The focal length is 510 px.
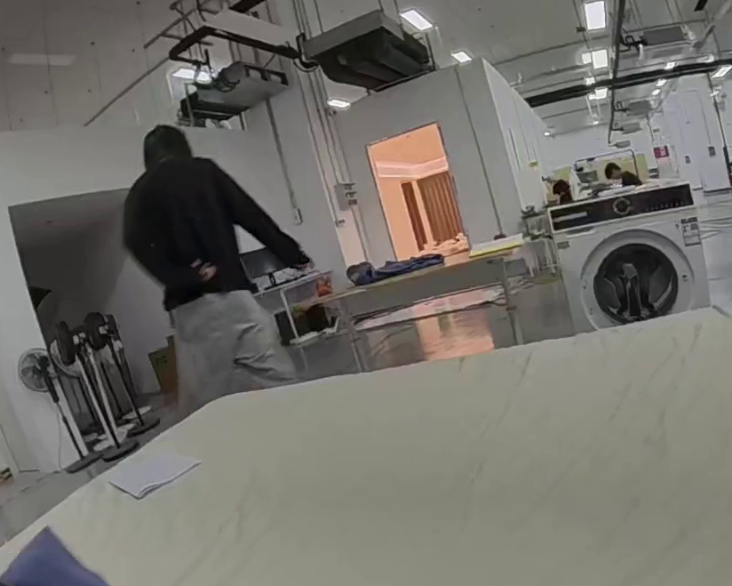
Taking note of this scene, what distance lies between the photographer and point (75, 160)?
475.5cm

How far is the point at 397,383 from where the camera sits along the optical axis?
1.089 meters

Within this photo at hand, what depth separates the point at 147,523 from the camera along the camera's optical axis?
726 millimetres

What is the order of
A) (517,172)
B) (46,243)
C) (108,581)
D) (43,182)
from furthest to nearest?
(517,172), (46,243), (43,182), (108,581)

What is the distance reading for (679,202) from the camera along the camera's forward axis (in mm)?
1687

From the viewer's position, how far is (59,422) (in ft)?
12.849

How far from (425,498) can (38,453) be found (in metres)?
4.596

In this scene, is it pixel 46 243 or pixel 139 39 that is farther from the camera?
pixel 139 39

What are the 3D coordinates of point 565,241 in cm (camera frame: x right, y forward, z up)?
(78.2, 190.6, 22.3)

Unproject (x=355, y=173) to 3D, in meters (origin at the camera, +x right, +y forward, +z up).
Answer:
(-0.184, 7.479, 1.772)

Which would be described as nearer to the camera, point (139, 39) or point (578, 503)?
point (578, 503)

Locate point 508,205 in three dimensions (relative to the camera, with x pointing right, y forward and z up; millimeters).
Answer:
(1900, 6686, 1227)

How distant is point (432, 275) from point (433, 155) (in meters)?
5.781

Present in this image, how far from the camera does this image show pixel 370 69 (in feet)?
20.809

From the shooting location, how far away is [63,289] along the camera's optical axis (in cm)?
622.7

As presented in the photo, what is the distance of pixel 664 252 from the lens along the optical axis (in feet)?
5.715

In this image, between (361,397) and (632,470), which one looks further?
(361,397)

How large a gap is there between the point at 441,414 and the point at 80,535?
0.692 metres

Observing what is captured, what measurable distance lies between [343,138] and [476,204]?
7.300 feet

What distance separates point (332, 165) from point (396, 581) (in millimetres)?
7135

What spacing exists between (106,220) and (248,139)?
2266 millimetres

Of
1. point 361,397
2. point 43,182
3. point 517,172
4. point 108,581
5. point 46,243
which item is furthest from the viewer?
point 517,172

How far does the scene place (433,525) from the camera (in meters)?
0.503
